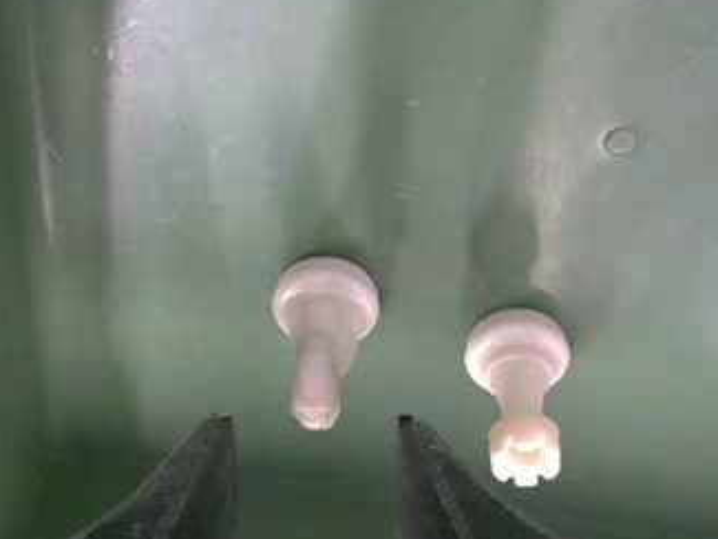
Looking through the camera, the spot at (352, 199) is about 6 inches away.
Seen from the camera, of the spot at (403, 370) and the spot at (113, 43) the further one is the spot at (403, 370).
Measured from the camera, the spot at (71, 440) is 7 inches away.
In the real scene, the spot at (515, 109) and the spot at (244, 418) are separated by 3 inches, point to point.
The Euclidean distance from the spot at (403, 370) to the spot at (113, 43) measures 3 inches.
The vector from the spot at (71, 440) to the spot at (352, 199) has a length of 3 inches.
The spot at (515, 109) lies at roughly 5 inches from the camera.
Looking through the camera, the spot at (244, 418) is about 7 inches away.
